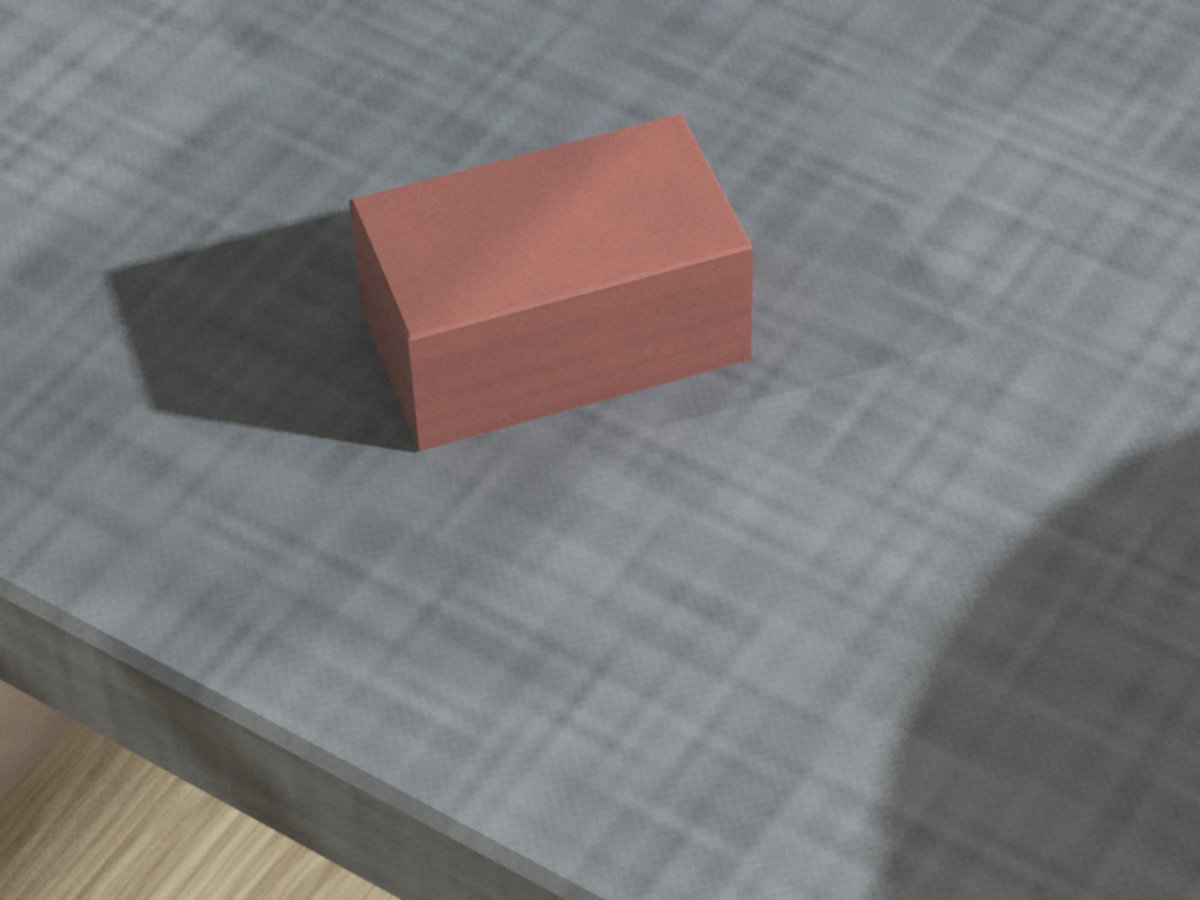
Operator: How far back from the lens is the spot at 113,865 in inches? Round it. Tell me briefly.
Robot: Estimated at 63 in.
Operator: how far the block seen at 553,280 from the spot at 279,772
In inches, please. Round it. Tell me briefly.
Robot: approx 3 in
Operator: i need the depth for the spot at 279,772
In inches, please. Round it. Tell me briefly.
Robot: 20 in or so.
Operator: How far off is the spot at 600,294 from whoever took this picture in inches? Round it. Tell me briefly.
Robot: Roughly 20 in.
